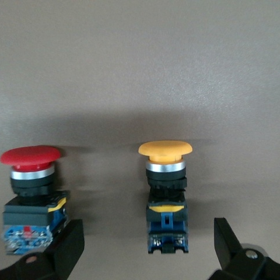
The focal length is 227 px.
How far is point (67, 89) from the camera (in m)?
0.175
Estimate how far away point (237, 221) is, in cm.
19.1
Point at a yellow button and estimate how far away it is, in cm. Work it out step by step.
Position in the image: (165, 195)
Opposite edges: (165, 140), (165, 253)
Size in pixels = 253 - 140 = 113 px
Real size ~ 8.2 cm
Distance = focal length * real size / size in pixels = 227 * 8.2 / 113 = 16.5 cm
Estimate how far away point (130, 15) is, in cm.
16.7
